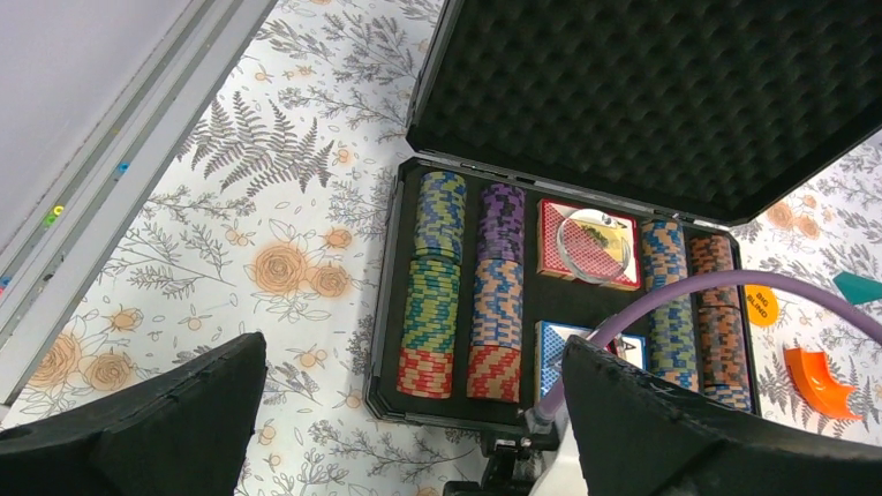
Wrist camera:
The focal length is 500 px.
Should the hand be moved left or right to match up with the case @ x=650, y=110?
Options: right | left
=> right
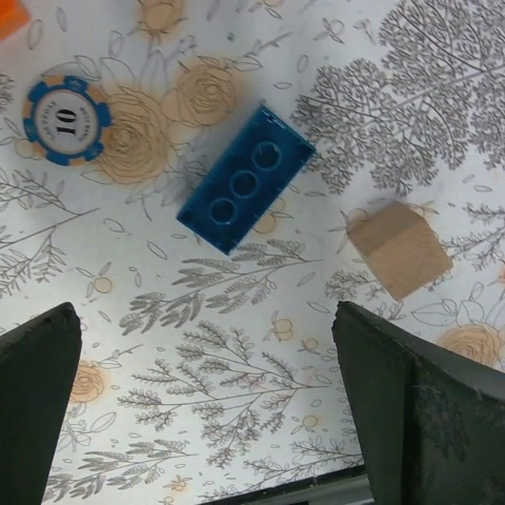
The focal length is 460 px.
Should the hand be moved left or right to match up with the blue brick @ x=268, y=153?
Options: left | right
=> right
